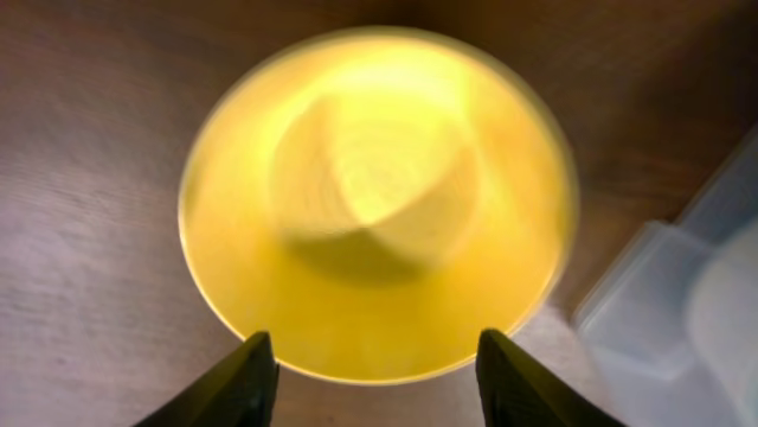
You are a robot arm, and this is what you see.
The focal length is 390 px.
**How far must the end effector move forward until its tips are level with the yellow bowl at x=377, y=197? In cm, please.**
7.9cm

